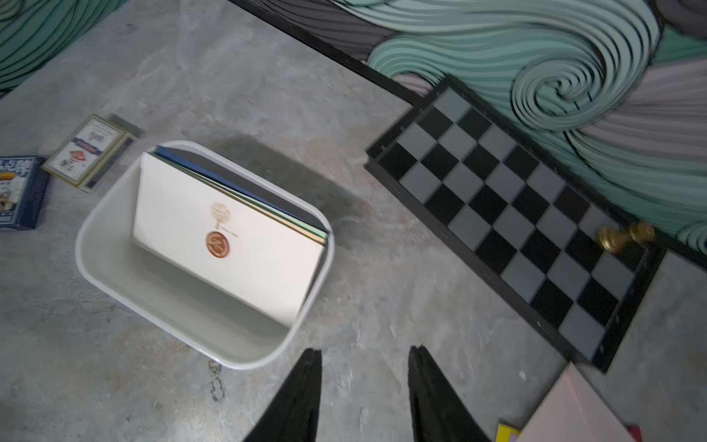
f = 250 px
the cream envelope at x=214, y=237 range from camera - 270mm.
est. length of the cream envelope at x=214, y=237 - 219mm.
